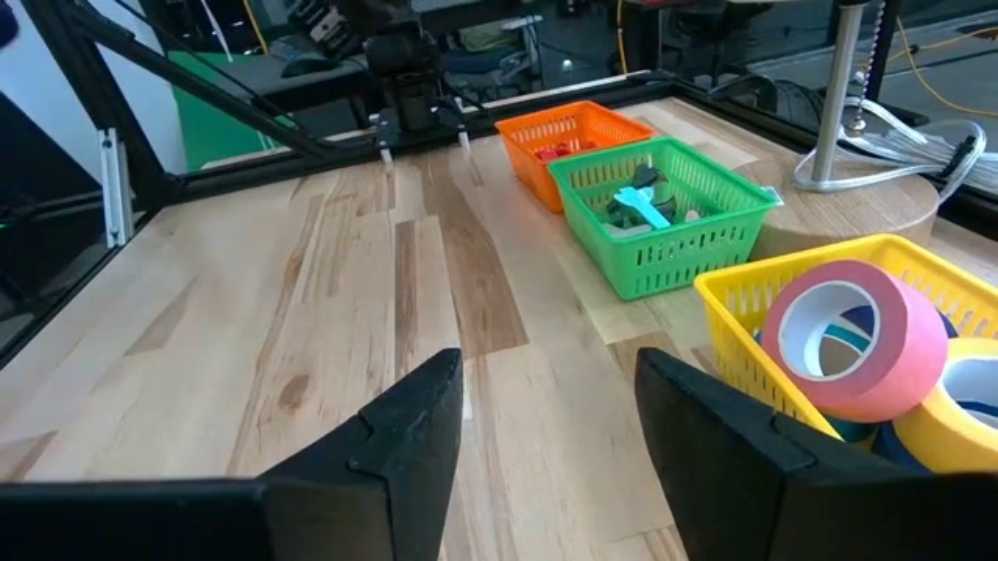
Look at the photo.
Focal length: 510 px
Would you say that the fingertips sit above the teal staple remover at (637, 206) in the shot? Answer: nope
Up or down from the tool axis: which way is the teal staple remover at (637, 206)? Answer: down
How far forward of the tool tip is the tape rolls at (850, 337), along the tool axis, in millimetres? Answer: approximately 115 millimetres
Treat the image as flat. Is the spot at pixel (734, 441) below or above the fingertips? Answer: below
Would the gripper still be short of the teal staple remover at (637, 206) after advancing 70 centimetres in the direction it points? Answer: nope
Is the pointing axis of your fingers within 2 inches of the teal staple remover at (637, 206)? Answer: nope
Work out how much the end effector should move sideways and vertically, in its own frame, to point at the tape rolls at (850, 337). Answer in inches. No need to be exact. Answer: right 6 inches, down 2 inches
